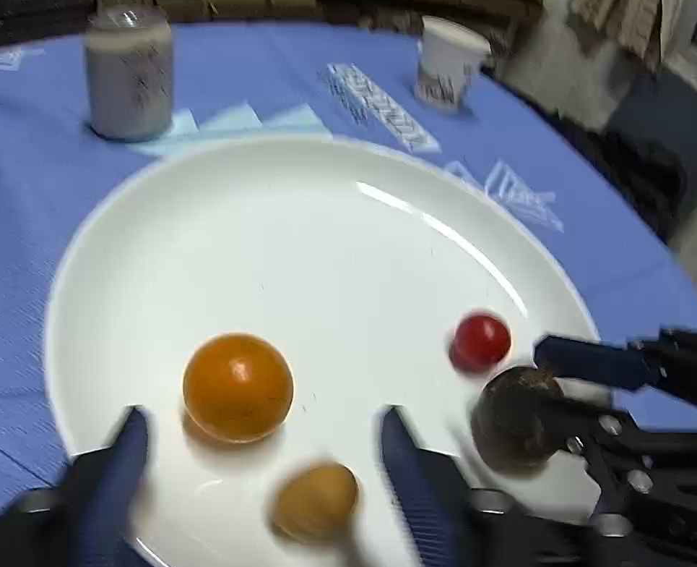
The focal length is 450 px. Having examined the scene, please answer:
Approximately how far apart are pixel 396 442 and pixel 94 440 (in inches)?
3.64

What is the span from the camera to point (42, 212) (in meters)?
0.213

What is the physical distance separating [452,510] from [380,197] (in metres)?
0.216

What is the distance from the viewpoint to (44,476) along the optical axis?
0.127 m

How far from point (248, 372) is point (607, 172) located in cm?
119.2

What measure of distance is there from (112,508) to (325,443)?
10.3 centimetres

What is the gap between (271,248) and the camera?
0.755 feet

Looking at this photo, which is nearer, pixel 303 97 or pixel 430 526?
pixel 430 526

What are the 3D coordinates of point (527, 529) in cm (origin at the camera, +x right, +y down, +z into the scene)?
(3.5, 4.4, 6.8)

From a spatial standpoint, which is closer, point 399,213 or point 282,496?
point 282,496

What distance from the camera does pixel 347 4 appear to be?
3.985 feet

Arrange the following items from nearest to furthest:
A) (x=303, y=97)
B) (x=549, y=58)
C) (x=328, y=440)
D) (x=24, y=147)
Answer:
(x=328, y=440) < (x=24, y=147) < (x=303, y=97) < (x=549, y=58)

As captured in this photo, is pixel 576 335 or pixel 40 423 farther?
pixel 576 335

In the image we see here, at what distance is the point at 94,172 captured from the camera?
0.248 metres

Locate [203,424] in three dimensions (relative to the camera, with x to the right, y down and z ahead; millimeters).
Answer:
(-47, 47, 135)

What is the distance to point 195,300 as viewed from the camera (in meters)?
0.194

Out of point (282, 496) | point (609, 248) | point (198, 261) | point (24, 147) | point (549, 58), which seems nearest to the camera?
point (282, 496)

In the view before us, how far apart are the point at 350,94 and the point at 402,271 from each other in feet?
0.801

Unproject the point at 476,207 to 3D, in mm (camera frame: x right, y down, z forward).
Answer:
(80, -47, 267)

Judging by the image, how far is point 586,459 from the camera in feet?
0.393

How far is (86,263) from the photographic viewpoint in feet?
0.521

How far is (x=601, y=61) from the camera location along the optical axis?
49.44 inches

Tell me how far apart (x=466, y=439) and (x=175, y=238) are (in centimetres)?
16.7
